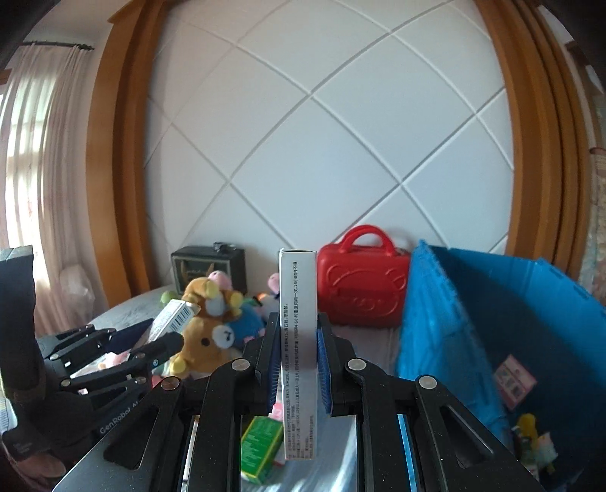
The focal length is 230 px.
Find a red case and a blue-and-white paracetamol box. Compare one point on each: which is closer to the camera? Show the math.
Red case: at (363, 282), depth ≈ 62.1 cm
Blue-and-white paracetamol box: at (297, 265), depth ≈ 11.4 cm
Compare the depths: 11.4 < 62.1
Closer: blue-and-white paracetamol box
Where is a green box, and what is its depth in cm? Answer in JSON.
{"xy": [261, 439], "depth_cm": 28.9}
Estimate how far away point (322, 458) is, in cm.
29.1
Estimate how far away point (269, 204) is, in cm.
78.4
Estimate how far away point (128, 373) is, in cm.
10.4
